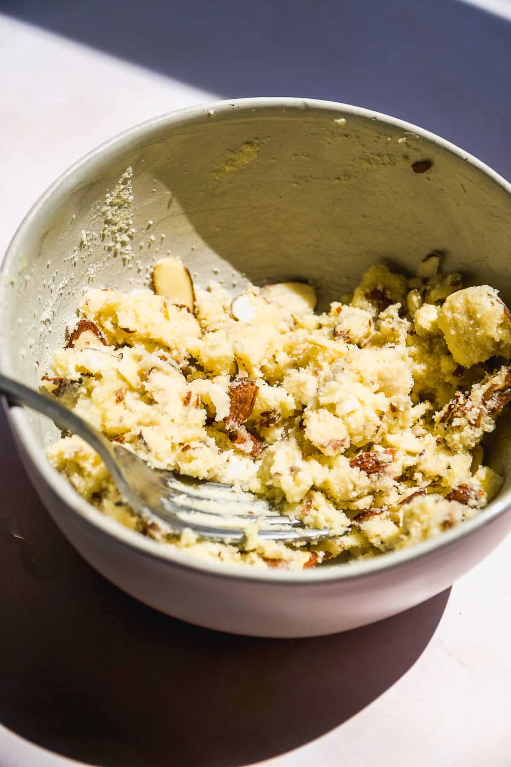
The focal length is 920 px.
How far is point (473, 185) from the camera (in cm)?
23.3
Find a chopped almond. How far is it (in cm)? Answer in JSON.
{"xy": [174, 282], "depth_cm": 25.8}
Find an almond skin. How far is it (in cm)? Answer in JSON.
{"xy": [240, 402], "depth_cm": 23.1}
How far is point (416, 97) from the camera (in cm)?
31.5
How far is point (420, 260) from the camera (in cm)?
25.5
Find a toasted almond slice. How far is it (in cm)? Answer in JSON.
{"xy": [291, 297], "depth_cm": 26.8}
